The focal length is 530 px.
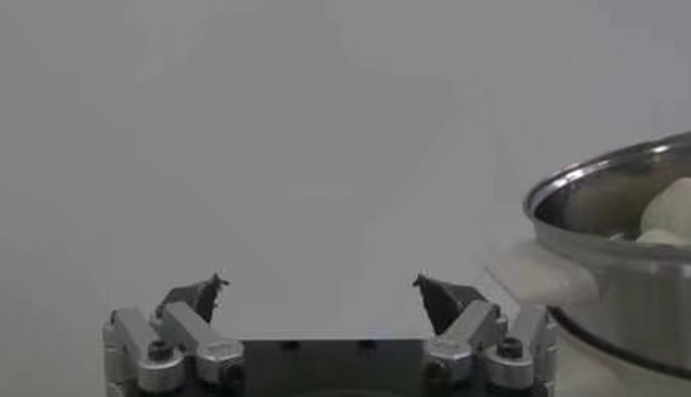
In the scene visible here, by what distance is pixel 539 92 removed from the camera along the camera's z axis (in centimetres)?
65.3

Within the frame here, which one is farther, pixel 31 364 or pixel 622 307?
pixel 31 364

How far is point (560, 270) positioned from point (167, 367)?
10.08 inches

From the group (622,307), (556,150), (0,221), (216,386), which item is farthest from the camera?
(556,150)

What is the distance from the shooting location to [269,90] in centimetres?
60.9

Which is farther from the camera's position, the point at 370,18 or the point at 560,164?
the point at 560,164

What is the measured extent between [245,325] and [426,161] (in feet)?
0.991

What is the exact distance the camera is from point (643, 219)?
0.461 m

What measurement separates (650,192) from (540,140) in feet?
0.665

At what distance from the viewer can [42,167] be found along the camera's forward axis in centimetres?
58.6

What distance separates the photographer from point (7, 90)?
1.849ft

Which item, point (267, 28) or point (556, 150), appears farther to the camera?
point (556, 150)

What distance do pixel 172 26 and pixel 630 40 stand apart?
1.776 ft

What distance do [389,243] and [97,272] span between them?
35.9cm

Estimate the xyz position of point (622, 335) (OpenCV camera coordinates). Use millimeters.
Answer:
(155, 76, 318)

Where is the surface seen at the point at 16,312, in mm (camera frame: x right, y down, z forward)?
(-401, 140, 614)

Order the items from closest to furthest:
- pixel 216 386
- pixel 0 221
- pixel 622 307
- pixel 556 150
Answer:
1. pixel 216 386
2. pixel 622 307
3. pixel 0 221
4. pixel 556 150

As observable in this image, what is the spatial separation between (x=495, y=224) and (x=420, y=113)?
0.169 meters

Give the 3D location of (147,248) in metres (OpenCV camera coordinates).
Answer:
(-0.241, 0.060, 0.623)

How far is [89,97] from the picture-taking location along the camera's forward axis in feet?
1.901

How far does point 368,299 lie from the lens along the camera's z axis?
67.8 cm

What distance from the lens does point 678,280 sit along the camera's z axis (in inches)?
11.09

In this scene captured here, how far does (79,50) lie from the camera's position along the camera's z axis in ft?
1.865
